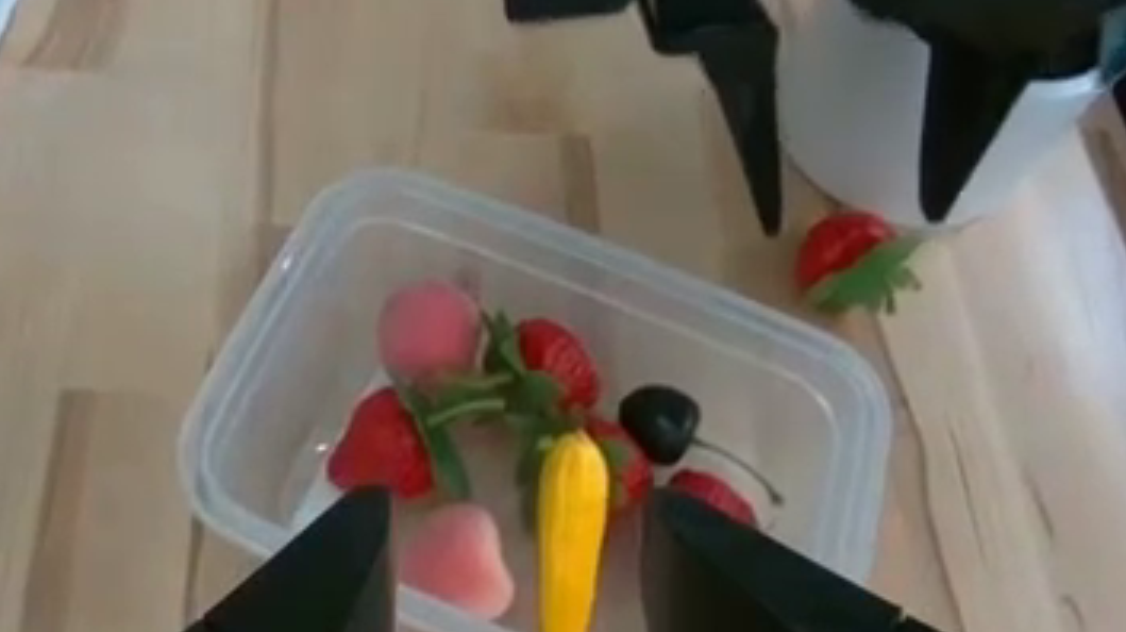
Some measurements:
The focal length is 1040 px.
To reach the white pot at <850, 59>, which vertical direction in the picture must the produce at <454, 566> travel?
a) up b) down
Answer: a)
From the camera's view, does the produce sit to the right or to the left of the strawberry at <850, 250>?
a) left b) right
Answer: a)
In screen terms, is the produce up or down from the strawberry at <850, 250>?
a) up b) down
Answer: b)
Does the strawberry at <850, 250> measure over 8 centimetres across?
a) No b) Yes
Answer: a)
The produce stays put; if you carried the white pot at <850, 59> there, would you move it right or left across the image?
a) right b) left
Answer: b)
